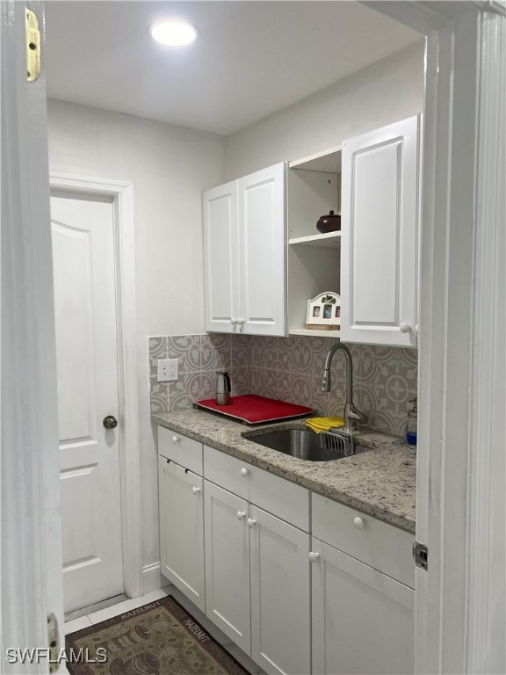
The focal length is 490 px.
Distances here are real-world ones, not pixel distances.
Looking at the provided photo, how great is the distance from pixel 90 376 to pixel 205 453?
0.75 m

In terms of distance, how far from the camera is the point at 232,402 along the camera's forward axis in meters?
2.72

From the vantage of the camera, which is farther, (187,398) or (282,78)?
(187,398)

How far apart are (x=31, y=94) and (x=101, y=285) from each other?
207 centimetres

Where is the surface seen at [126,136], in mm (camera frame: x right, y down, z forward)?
(-647, -1024, 2514)

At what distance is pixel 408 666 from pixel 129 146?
96.9 inches

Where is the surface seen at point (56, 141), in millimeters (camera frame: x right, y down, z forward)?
(-924, -920, 2320)

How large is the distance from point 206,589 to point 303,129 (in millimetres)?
2214

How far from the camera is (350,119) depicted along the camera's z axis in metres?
2.14

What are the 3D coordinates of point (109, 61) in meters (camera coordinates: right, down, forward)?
(-0.57, -1.09, 1.95)

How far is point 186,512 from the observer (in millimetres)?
2412

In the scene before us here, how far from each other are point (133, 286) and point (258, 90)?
3.66 ft

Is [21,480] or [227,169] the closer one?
[21,480]

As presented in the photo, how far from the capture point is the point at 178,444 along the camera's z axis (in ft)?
8.05

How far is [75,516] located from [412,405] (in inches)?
68.4

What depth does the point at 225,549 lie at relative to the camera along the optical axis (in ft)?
7.00

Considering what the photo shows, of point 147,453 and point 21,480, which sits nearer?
point 21,480

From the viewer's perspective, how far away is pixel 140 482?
2.63 metres

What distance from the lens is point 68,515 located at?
97.2 inches

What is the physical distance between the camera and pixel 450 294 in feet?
3.25

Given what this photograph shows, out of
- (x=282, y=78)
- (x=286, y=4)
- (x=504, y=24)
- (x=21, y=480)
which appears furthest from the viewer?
(x=282, y=78)

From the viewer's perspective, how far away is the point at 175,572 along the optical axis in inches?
100.0

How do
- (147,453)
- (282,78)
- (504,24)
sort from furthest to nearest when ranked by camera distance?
(147,453) > (282,78) > (504,24)
